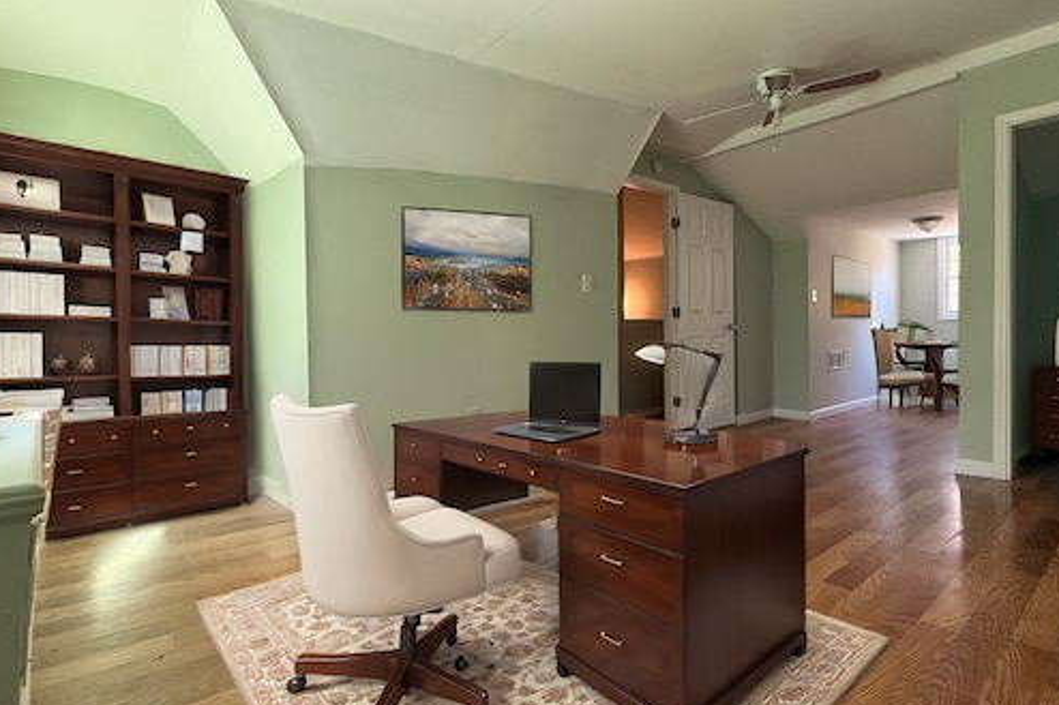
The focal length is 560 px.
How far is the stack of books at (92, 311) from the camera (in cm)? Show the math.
Edges: (67, 310), (112, 312)
True span ≈ 27.5 cm
Apparent span = √((112 − 67)² + (312 − 310)²) = 45 px
Depth = focal length × true span ÷ apparent span = 560 × 27.5 ÷ 45 = 342.2 cm
